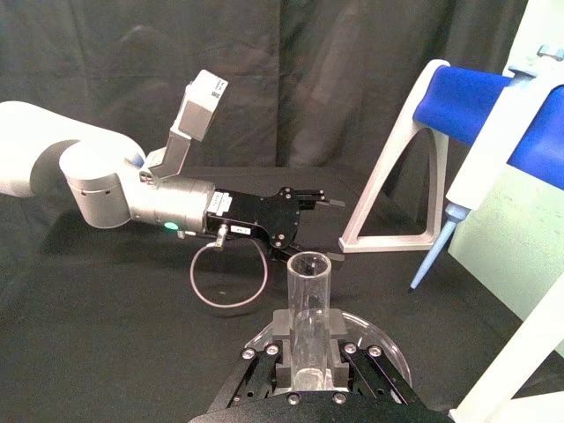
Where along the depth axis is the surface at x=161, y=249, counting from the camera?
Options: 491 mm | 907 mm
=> 491 mm
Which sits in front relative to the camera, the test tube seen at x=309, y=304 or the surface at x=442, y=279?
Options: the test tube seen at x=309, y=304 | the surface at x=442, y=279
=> the test tube seen at x=309, y=304
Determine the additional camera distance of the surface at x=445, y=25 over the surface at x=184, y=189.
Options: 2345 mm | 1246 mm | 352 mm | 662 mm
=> 352 mm
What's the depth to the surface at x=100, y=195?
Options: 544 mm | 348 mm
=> 348 mm
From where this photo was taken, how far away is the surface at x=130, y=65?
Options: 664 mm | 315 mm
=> 664 mm
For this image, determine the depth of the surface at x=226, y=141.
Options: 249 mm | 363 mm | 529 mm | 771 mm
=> 771 mm
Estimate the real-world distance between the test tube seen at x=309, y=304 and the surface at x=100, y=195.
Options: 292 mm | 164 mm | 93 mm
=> 292 mm
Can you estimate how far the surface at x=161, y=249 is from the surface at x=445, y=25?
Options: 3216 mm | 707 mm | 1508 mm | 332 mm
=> 707 mm
